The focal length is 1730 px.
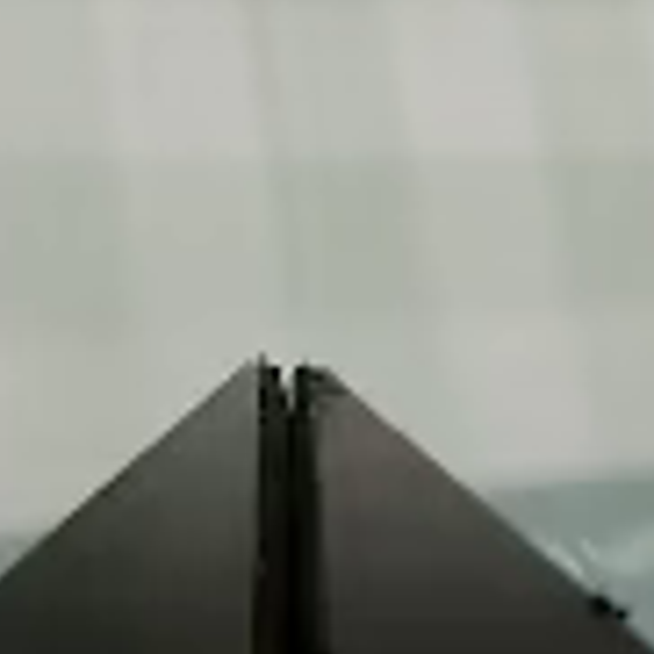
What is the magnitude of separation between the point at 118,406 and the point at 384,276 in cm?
7.4

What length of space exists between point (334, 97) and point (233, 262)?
5.1 cm

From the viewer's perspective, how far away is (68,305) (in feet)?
1.234

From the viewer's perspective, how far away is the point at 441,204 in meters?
0.423

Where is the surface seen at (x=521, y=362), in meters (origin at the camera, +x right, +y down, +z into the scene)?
(0.047, 0.009, 0.424)

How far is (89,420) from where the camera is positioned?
1.225ft

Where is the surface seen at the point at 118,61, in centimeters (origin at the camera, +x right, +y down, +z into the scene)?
(-4.8, -6.1, 39.2)

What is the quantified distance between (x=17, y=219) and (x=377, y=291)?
0.088 metres

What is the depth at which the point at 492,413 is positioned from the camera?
16.42 inches

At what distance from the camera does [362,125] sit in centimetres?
41.8

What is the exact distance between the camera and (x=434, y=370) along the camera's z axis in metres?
0.413

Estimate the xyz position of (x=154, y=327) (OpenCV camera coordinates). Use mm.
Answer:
(-38, 0, 384)

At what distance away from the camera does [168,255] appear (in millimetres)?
389

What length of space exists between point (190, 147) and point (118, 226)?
27 mm

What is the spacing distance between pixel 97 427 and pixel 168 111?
7.6cm

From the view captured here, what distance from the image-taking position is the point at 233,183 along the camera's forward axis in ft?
1.311

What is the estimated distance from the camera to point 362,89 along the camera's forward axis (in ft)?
1.377

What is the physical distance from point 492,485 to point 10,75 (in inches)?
5.78
